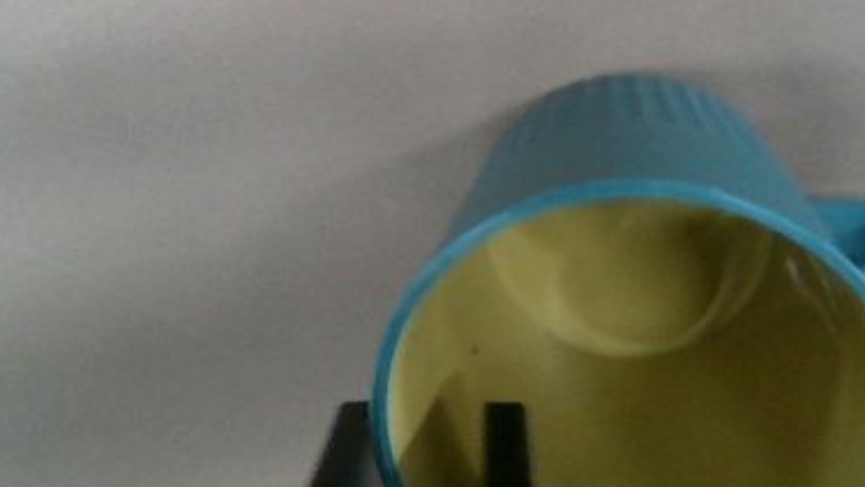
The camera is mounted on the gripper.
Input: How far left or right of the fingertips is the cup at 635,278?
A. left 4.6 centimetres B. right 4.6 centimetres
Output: B. right 4.6 centimetres
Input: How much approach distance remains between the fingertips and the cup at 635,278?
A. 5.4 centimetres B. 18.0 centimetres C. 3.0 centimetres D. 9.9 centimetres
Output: A. 5.4 centimetres
